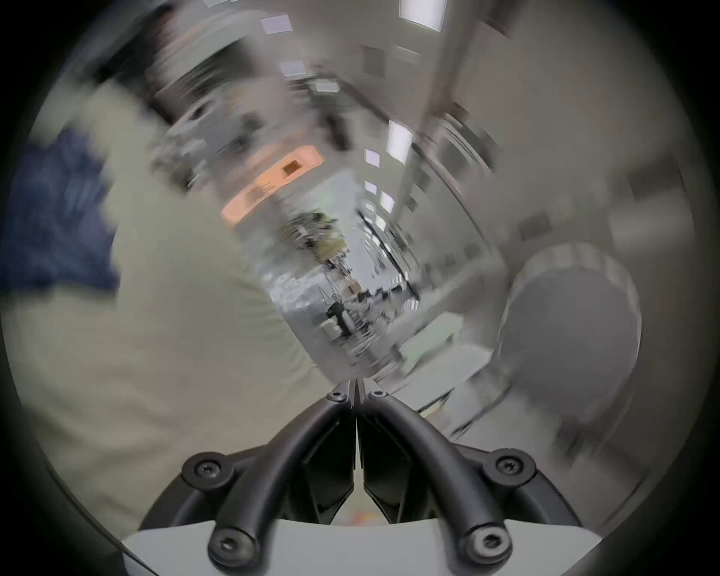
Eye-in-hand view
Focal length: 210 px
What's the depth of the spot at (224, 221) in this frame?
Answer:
It's roughly 71.0 cm from the lens.
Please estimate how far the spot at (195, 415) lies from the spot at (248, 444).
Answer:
~14.0 cm
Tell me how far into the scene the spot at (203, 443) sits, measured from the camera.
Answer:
Its depth is about 23.1 cm.
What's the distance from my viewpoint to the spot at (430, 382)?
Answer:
It's about 270.0 cm away.
